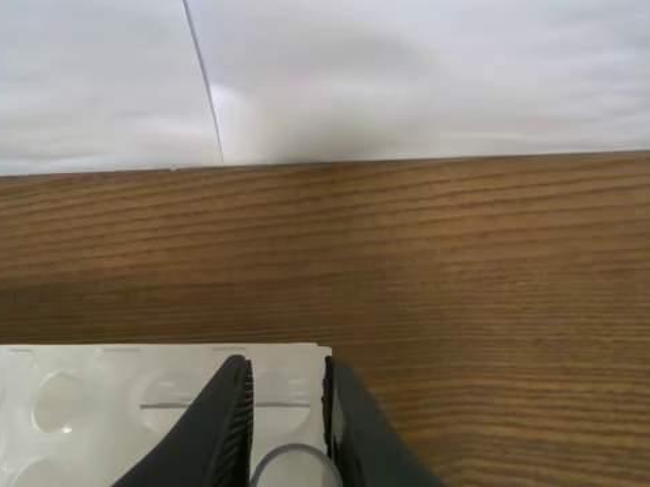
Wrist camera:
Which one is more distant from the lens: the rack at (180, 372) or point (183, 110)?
The farther one is point (183, 110).

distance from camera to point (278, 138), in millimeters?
Roughly 260 millimeters from the viewpoint.

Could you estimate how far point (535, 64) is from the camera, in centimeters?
Roughly 22.7 centimeters.

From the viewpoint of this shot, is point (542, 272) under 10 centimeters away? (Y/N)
N.

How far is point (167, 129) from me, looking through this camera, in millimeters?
Roughly 246 millimeters.

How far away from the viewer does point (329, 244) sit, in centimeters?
I'd say 25.2 centimeters.

